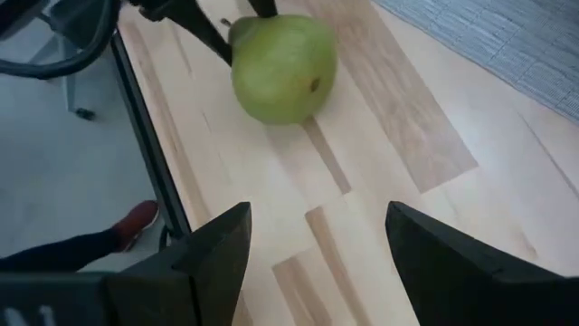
Query: Which one is deeper in the image, the pear at (282, 67) or the surface at (124, 153)?
A: the surface at (124, 153)
B: the pear at (282, 67)
Result: A
Query: Depth of the surface at (59, 186) from the viewer?
A: 4.8 inches
B: 10.4 inches
C: 22.4 inches
D: 48.4 inches
Result: D
Query: camera to the surface at (453, 200) distance pls
A: 8.3 inches
B: 11.8 inches
C: 5.9 inches
D: 16.7 inches
Result: A
Query: What's the distance to the surface at (438, 131) from the camera position?
A: 13.4 inches
B: 8.8 inches
C: 30.8 inches
D: 20.3 inches
Result: B
Query: Tell me if the surface at (340, 77) is nearer to the camera than 20 inches.
A: Yes
B: No
Result: A
